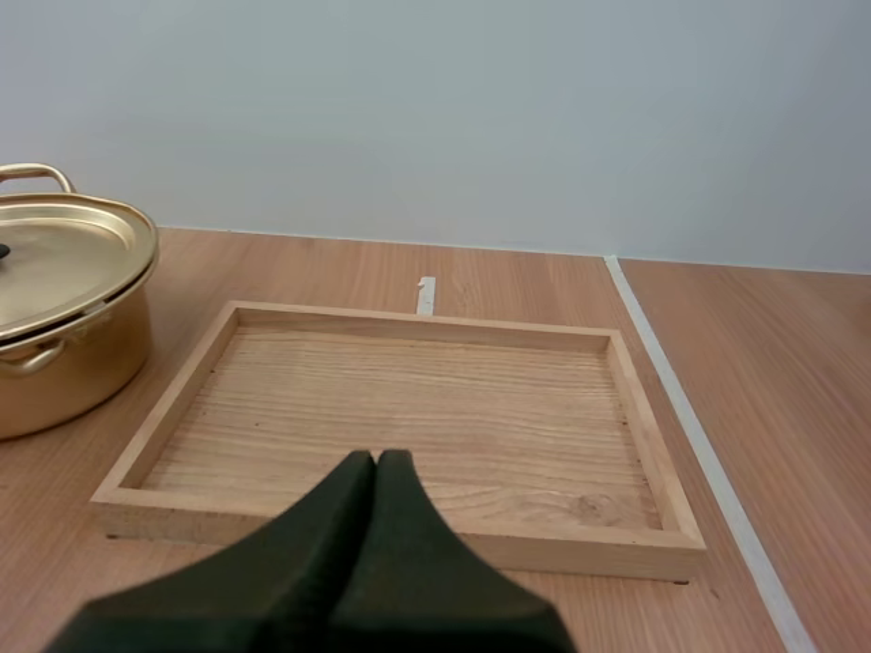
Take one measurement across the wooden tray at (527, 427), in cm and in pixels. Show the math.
Actual size ≈ 26.0 cm
Edges: (147, 417), (668, 457)
Size in the image = √((668 − 147)² + (457 − 417)²) = 523 px
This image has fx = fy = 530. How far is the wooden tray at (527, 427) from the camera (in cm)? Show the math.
Distance = focal length × actual size / size in the image = 530 × 26.0 / 523 = 26.3 cm
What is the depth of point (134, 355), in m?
0.31
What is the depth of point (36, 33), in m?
0.39
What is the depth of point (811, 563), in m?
0.24
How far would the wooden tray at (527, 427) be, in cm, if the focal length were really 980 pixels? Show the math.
Distance = focal length × actual size / size in the image = 980 × 26.0 / 523 = 48.7 cm
